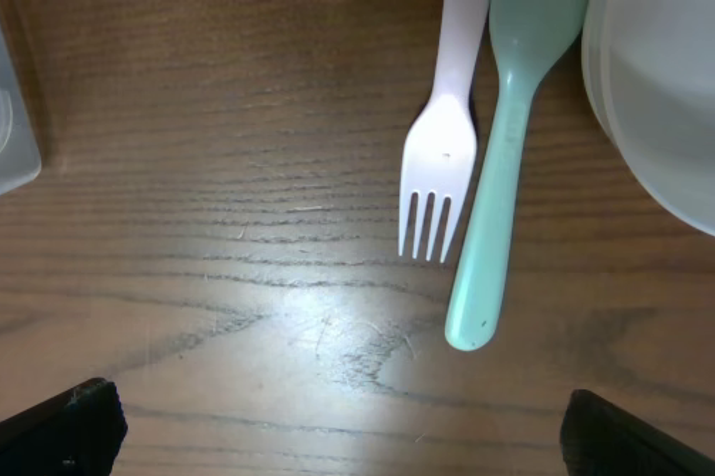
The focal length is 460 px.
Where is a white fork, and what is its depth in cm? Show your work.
Pixel: (439, 149)
Edges: (414, 124), (475, 133)
Apparent size = √((475 - 414)² + (133 - 124)²) = 62 px
Physical size ≈ 2.1 cm
Depth = focal length · physical size / apparent size = 460 · 2.1 / 62 = 15.6 cm
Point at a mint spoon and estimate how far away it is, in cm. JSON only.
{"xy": [533, 26], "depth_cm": 14.9}
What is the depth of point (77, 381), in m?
0.23
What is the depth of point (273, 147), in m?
0.17
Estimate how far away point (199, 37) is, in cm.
16.4
